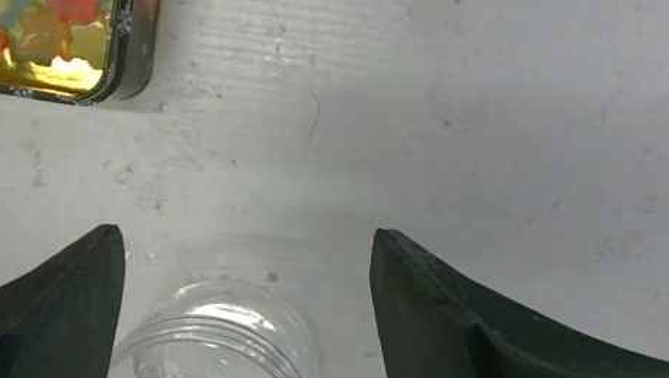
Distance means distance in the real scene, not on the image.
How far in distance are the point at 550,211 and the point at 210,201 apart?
140 millimetres

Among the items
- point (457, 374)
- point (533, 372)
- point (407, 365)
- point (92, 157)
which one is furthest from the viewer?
point (92, 157)

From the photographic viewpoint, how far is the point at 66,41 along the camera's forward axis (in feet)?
0.782

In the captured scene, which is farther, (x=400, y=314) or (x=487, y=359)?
(x=400, y=314)

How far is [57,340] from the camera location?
9.4 centimetres

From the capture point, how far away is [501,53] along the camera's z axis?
25.9 centimetres

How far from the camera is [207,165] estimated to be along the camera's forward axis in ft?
0.858

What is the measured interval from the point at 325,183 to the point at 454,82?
0.218 feet

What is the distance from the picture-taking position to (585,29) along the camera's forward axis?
25.9 centimetres

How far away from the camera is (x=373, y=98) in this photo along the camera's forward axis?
260 millimetres

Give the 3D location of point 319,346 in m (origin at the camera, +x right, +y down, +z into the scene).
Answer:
(-0.007, 0.067, 0.276)

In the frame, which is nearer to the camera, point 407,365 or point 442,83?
point 407,365

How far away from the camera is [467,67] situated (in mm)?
259

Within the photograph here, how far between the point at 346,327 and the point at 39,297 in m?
0.193

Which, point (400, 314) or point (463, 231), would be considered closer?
point (400, 314)

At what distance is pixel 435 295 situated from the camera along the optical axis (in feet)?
0.331

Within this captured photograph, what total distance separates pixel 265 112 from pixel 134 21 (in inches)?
2.65

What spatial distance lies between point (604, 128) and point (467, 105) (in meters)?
0.055

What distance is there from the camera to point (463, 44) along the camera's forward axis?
0.258 m

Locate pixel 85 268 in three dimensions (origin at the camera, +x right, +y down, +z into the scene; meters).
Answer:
(-0.045, 0.014, 0.110)

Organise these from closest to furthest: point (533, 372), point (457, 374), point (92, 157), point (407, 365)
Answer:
point (533, 372) → point (457, 374) → point (407, 365) → point (92, 157)

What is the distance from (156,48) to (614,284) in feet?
0.696

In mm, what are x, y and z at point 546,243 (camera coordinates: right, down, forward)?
(86, 22, 272)
